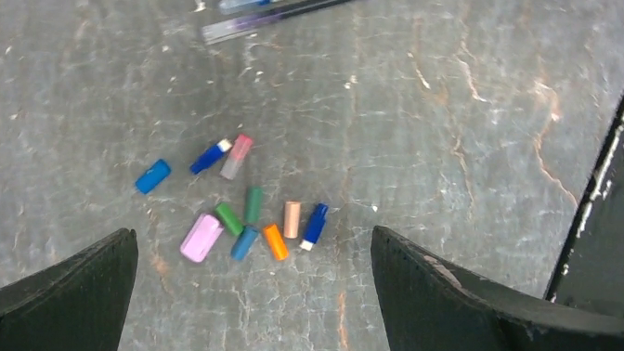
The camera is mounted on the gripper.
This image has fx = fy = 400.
fingertip-to-orange-capped pen seen at (272,232) lateral offset:
1.5 centimetres to the right
forward reach from the jaw tips to the orange-capped pen seen at (272,232):
11.0 centimetres
